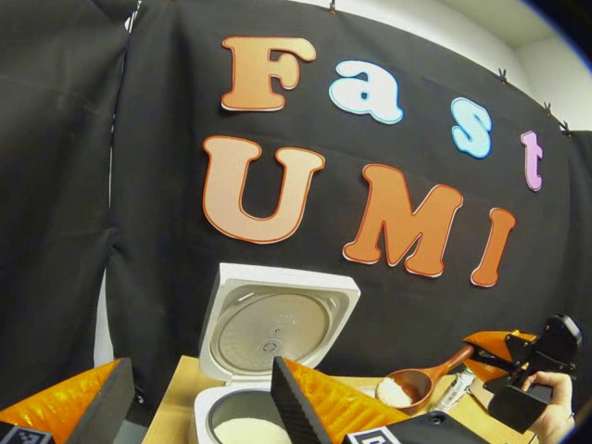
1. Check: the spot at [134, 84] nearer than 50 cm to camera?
no
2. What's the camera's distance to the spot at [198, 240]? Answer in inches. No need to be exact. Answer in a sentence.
The range from the camera to the spot at [198, 240] is 33 in.
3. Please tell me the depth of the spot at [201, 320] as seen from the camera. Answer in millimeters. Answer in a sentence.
The distance from the camera to the spot at [201, 320] is 865 mm.
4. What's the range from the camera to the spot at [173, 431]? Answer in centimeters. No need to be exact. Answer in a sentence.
Measured from the camera, the spot at [173, 431] is 42 cm away.
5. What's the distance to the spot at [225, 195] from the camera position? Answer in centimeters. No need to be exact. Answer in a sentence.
In camera coordinates, the spot at [225, 195] has a depth of 80 cm.
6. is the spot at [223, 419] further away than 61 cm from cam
no
